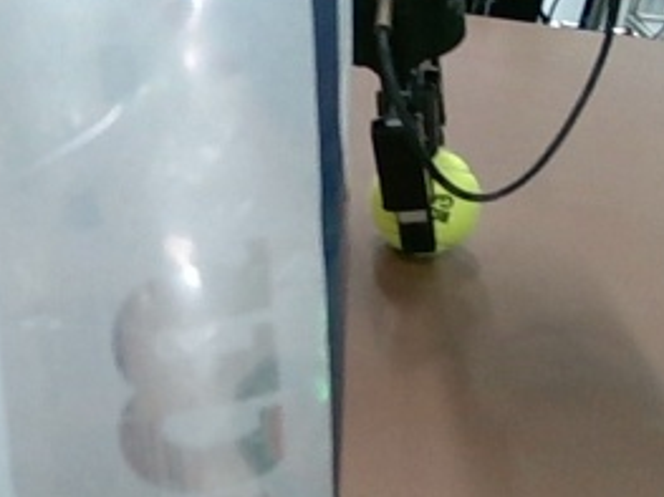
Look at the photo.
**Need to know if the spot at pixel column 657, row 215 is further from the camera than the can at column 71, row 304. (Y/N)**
Y

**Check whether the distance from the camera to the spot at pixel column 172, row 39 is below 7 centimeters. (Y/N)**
N

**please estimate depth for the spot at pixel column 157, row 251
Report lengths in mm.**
Close to 94 millimeters.

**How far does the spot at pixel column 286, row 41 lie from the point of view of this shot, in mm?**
The spot at pixel column 286, row 41 sits about 100 millimeters away.

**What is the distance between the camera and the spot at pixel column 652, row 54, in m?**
Close to 1.179 meters.

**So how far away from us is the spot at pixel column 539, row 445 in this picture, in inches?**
About 19.5 inches from the camera.

